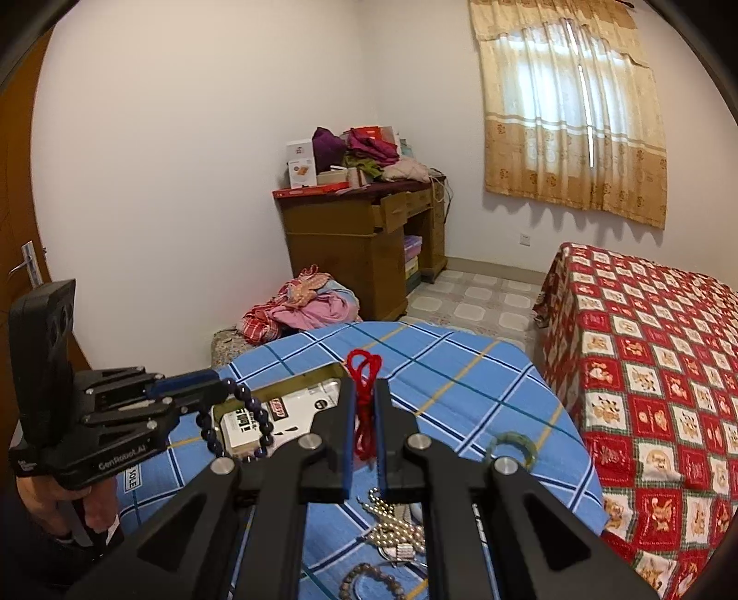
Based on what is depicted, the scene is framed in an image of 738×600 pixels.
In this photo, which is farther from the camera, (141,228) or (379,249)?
(379,249)

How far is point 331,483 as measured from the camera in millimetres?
67

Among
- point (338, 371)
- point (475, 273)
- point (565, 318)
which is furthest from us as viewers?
point (475, 273)

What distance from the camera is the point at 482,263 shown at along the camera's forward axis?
7.046 feet

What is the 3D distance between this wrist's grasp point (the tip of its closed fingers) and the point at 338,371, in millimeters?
289

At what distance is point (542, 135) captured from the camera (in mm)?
1342

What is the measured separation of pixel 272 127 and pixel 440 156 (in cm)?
129.8

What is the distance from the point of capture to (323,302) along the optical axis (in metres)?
1.371

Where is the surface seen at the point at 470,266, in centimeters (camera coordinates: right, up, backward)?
(91.3, 40.6, -221.0)

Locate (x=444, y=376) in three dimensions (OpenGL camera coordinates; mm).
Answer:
(126, -91, -402)

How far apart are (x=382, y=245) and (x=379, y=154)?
2.022 feet

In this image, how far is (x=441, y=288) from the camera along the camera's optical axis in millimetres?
2034

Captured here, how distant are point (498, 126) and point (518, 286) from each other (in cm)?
122.4

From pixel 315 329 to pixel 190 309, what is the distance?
89.6 centimetres

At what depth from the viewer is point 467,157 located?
1788mm

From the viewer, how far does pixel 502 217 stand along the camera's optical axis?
1.883 metres

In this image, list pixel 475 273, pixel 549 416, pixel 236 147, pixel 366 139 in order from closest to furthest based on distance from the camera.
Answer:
1. pixel 549 416
2. pixel 236 147
3. pixel 366 139
4. pixel 475 273

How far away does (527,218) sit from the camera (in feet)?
5.795

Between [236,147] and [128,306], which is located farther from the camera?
[236,147]

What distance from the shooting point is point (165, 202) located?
35.27 inches

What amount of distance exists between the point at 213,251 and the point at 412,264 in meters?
1.256

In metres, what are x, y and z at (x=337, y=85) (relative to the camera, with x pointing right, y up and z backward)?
(-0.161, 1.608, -1.495)

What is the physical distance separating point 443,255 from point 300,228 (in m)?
1.266

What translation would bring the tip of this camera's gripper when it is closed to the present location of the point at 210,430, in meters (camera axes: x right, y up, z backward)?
(-0.116, -0.051, -0.052)

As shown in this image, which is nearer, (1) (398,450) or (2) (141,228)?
(1) (398,450)

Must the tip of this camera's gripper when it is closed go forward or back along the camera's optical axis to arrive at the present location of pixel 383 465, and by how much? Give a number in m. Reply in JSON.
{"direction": "back", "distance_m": 0.056}

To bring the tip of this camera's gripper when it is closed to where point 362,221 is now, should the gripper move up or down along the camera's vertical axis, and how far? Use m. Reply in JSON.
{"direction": "up", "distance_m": 0.458}
